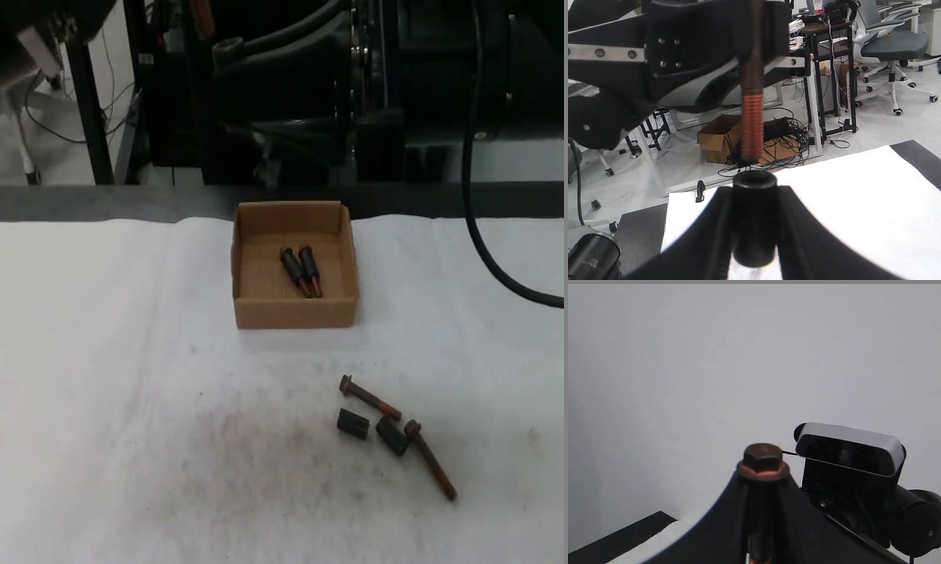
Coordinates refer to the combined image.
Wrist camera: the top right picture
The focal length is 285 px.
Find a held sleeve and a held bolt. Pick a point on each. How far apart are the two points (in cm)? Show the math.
Held sleeve: at (755, 233), depth ≈ 10.6 cm
Held bolt: at (753, 116), depth ≈ 10.8 cm
Difference across the image ≈ 4.3 cm
Depth difference = 10.8 - 10.6 = 0.2 cm
Straight-line distance = sqrt(difference across the image^2 + depth difference^2) = sqrt(4.3^2 + 0.2^2) = 4.3 cm
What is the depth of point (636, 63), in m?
0.16
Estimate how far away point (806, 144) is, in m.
2.15
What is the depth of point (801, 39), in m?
1.98
